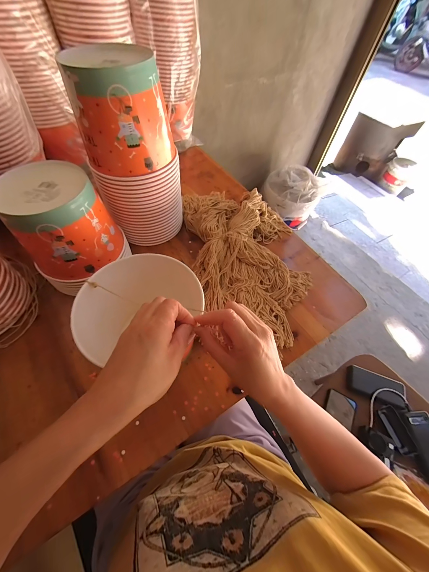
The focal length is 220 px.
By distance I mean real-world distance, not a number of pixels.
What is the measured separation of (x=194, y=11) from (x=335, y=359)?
1324 mm

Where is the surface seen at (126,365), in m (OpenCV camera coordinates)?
(-0.076, 0.069, 0.190)

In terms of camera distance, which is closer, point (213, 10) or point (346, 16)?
point (213, 10)

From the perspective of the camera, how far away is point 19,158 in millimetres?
422

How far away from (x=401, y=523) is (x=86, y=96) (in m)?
0.611

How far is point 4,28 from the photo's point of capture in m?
0.387

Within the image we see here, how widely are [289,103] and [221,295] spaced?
1132 millimetres

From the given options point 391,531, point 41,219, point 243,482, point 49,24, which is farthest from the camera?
point 49,24

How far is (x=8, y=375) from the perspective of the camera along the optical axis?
352mm

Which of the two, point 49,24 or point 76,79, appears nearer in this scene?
point 76,79

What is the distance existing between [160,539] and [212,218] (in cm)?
48.4

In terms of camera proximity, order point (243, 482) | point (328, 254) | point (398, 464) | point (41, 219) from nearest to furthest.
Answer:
point (243, 482), point (41, 219), point (398, 464), point (328, 254)

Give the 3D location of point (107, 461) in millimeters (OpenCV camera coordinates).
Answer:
(-147, 243, 304)

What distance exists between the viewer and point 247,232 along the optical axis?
480 mm

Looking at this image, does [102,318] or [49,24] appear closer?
[102,318]

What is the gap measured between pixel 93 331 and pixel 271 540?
27.3cm

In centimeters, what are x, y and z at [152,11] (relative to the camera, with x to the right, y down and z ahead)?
(-13.8, -60.7, 48.6)

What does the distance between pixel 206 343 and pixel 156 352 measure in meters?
0.066

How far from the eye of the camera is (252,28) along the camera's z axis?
2.439 ft

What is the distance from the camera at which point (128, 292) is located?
1.033 ft

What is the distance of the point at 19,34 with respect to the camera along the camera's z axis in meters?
0.400

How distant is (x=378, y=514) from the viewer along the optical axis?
231 mm

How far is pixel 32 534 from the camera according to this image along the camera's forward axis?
0.265 m
